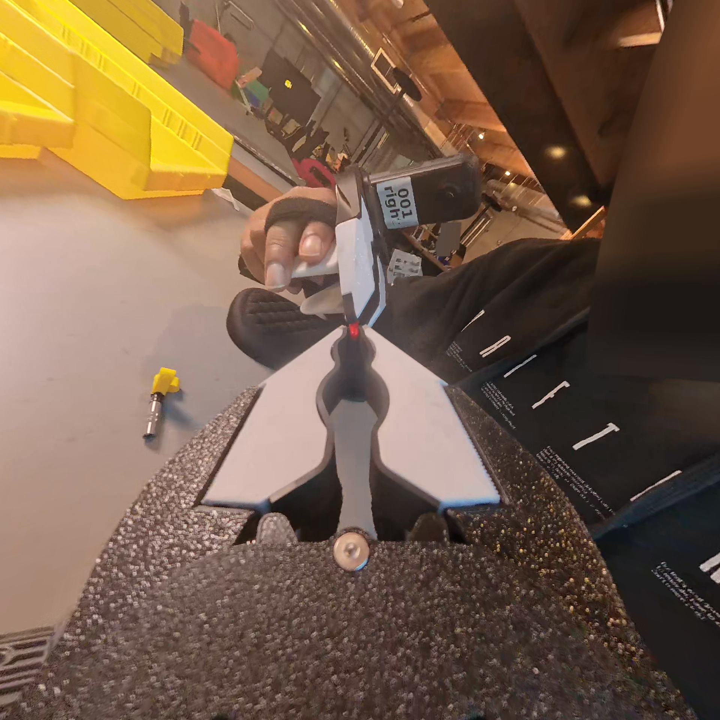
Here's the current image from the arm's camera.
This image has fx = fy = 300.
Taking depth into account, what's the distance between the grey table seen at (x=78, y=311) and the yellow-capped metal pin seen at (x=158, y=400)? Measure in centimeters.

8.9

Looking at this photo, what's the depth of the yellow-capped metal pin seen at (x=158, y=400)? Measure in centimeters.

19.0

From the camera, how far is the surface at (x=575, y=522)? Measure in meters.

0.060

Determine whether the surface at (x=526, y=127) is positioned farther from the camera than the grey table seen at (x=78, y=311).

Yes

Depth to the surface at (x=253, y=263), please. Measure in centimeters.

22.8

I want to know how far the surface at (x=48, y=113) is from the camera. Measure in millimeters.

261

